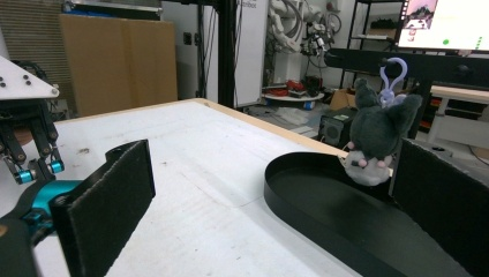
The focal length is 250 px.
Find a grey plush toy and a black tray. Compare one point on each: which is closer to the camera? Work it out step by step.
Grey plush toy: at (381, 124), depth ≈ 28.1 cm
Black tray: at (345, 214), depth ≈ 31.8 cm
Compare the depths: 28.1 < 31.8
Answer: grey plush toy
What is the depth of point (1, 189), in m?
0.34
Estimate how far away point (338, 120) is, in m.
1.59
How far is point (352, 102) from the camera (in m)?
2.53
